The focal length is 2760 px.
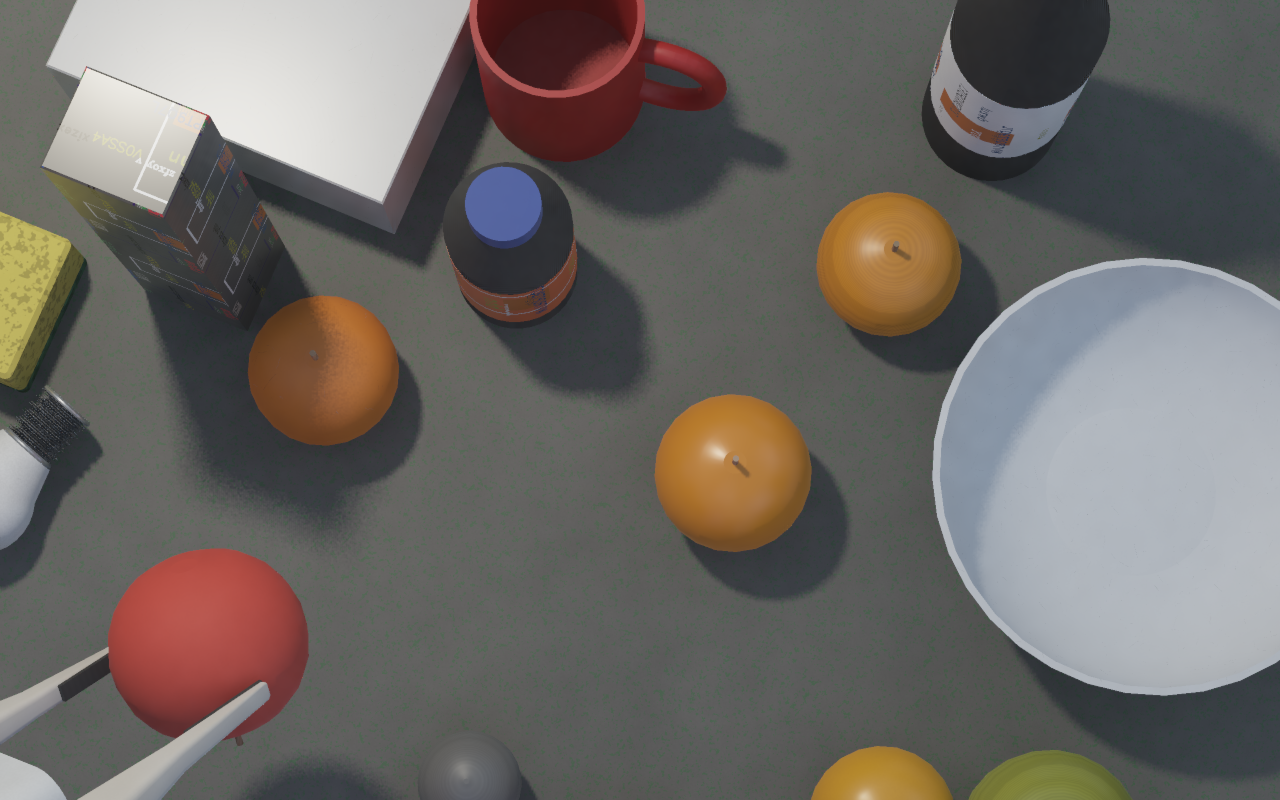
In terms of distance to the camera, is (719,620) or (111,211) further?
(719,620)

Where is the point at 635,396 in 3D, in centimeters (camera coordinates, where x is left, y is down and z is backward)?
(0.2, -0.2, -118.8)

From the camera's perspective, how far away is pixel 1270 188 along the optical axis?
3.948 feet

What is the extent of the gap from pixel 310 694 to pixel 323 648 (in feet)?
0.066

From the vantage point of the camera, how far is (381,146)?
3.774 ft

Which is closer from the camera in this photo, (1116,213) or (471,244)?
(471,244)

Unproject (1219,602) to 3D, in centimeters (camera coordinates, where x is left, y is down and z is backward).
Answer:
(-24.4, 8.5, -116.1)

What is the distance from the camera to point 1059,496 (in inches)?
46.31

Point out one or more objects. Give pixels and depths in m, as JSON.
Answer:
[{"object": "mug", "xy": [573, 60], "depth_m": 1.210}, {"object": "box", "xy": [164, 197], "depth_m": 0.987}]

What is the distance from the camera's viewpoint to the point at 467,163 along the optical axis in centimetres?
120.6

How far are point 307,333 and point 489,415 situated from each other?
9.5cm

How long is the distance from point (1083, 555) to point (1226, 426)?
83 mm

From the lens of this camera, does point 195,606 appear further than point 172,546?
No

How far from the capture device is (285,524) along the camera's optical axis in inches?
46.43

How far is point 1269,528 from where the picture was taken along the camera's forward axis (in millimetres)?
1166

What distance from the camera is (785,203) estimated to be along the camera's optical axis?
3.946 ft

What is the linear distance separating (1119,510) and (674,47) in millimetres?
274

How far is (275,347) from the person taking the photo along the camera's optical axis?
1.138 m
